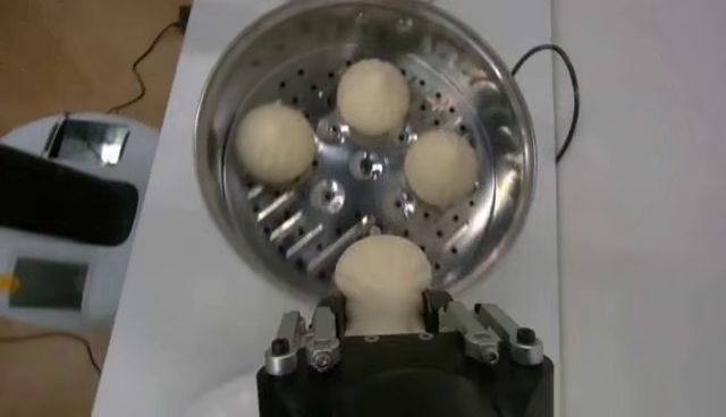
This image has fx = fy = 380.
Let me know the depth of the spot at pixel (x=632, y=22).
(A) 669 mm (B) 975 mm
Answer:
(A)
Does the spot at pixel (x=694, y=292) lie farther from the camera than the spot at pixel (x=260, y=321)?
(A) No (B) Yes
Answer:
(B)
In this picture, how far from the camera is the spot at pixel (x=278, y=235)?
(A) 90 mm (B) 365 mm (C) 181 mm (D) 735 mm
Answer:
(B)
